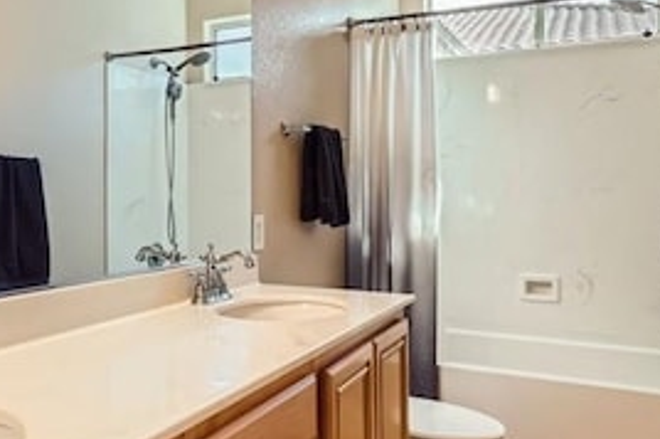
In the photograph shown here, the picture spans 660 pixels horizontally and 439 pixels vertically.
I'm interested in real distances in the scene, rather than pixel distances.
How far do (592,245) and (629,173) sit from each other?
396 mm

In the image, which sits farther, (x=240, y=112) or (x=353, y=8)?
(x=353, y=8)

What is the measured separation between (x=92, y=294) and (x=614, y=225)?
278cm

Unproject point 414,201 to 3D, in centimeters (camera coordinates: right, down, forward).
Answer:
(36, -9, 294)

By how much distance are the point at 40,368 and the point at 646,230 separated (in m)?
3.07

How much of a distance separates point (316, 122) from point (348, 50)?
51cm

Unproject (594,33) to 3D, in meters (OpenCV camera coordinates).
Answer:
(1.25, -0.91, 3.28)

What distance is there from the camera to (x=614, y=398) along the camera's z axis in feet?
9.26

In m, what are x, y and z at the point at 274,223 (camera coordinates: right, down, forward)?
(-0.22, 0.01, 2.34)

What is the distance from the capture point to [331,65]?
2.82 meters

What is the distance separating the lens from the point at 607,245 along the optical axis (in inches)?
136

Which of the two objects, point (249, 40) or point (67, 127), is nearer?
point (67, 127)

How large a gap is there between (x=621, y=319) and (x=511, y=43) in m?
1.49

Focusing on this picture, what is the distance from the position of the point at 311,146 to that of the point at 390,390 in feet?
3.47

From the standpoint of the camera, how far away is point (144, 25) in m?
1.67

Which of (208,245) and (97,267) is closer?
(97,267)

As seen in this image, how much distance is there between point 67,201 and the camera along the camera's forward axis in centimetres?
142

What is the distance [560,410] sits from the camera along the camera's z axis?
2.91 m

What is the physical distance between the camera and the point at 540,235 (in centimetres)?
357

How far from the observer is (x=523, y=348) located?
355cm

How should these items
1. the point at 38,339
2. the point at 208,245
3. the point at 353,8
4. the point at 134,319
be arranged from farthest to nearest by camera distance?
the point at 353,8 → the point at 208,245 → the point at 134,319 → the point at 38,339

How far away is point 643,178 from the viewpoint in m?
3.38

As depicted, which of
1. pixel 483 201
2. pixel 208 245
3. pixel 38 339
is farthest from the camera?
pixel 483 201
